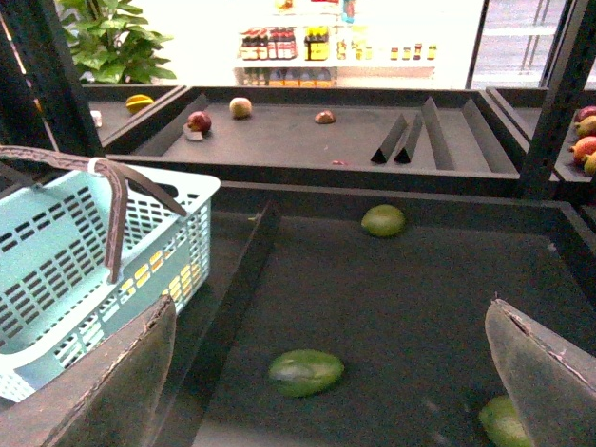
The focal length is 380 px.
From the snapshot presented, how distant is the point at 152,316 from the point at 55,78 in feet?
3.281

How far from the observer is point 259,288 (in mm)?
694

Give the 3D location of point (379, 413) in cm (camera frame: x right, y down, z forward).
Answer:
(10.6, 24.6, 48.5)

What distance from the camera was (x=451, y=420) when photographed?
471 mm

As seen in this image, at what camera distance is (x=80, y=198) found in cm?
66.7

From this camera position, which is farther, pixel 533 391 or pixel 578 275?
pixel 578 275

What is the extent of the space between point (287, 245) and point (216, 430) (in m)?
0.400

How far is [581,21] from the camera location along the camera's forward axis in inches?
23.88

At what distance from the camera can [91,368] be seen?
0.071 m

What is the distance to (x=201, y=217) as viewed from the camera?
1.968 ft

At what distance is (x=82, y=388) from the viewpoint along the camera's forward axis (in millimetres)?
66

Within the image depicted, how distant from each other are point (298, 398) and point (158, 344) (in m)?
0.470

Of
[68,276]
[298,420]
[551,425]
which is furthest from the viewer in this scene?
[68,276]

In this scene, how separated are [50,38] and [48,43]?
15 millimetres

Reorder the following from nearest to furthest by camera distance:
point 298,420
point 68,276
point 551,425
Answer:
point 551,425
point 298,420
point 68,276

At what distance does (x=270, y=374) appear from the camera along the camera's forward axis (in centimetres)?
50.4

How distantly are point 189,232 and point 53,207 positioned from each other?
26.7cm

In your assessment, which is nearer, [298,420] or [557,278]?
[298,420]

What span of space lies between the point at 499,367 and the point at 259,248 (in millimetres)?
656

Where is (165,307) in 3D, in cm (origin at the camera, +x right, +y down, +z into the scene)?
(-3.2, 2.1, 9.2)

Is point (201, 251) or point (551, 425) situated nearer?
point (551, 425)

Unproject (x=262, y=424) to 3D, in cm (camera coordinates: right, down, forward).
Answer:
(-4.5, 25.8, 48.0)

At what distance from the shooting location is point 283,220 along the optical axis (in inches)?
34.63
